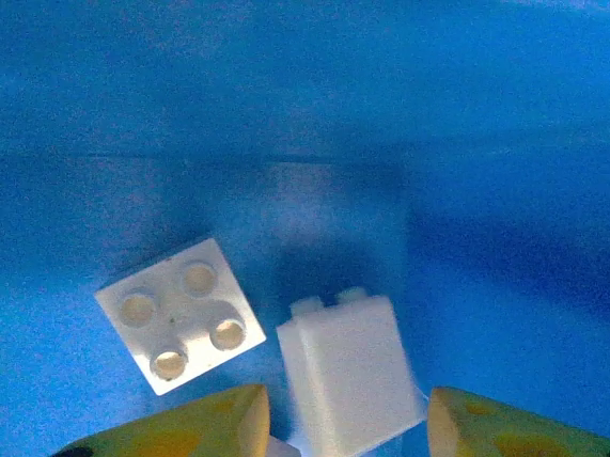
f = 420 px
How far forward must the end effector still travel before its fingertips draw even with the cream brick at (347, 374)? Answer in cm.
1.5 centimetres
